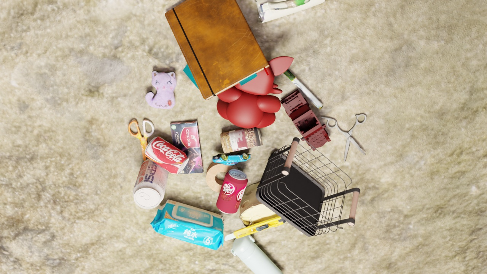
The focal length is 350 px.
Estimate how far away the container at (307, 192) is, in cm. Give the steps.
Edge pixels: (268, 159), (354, 223)
Actual span ≈ 27.9 cm
Span in the image = sqrt((354 - 268)^2 + (223 - 159)^2) = 107 px
Depth = focal length * actual span / span in the image = 350 * 27.9 / 107 = 91.3 cm
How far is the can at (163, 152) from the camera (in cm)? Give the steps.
Edge pixels: (148, 143), (184, 167)
Actual span ≈ 11.5 cm
Span in the image = sqrt((184 - 148)^2 + (167 - 143)^2) = 43 px
Depth = focal length * actual span / span in the image = 350 * 11.5 / 43 = 93.6 cm
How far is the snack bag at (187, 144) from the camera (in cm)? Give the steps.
Edge pixels: (183, 121), (189, 173)
Actual span ≈ 14.4 cm
Span in the image = sqrt((189 - 183)^2 + (173 - 121)^2) = 52 px
Depth = focal length * actual span / span in the image = 350 * 14.4 / 52 = 96.9 cm
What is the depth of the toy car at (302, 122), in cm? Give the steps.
Edge pixels: (288, 94), (323, 145)
Actual span ≈ 16.2 cm
Span in the image = sqrt((323 - 288)^2 + (145 - 94)^2) = 62 px
Depth = focal length * actual span / span in the image = 350 * 16.2 / 62 = 91.5 cm
